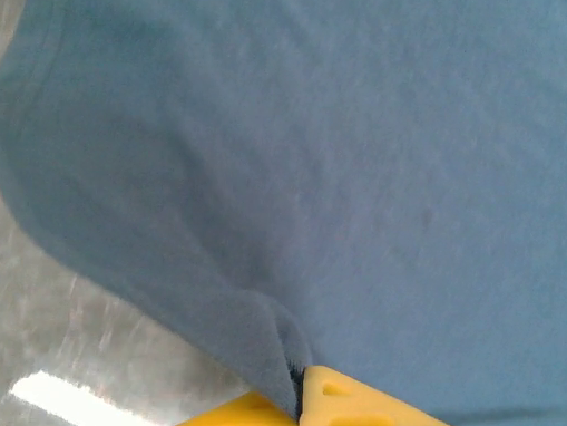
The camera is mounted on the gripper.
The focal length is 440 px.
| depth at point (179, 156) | 24.1 cm |
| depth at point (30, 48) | 22.4 cm |
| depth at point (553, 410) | 30.1 cm |
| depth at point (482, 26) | 29.2 cm |
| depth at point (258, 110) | 25.2 cm |
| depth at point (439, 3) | 28.4 cm |
